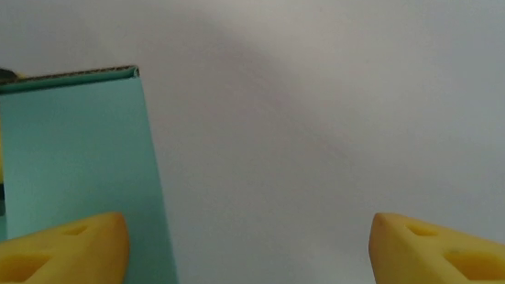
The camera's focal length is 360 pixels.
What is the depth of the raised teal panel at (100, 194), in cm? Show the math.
Real size ≈ 4.1 cm
Opposite edges: (6, 212), (161, 184)
Size in pixels = √((161 − 6)² + (212 − 184)²) = 158 px
Depth = focal length × real size / size in pixels = 360 × 4.1 / 158 = 9.3 cm
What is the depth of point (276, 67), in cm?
21.5
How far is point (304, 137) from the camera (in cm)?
20.2
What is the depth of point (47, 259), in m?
0.07
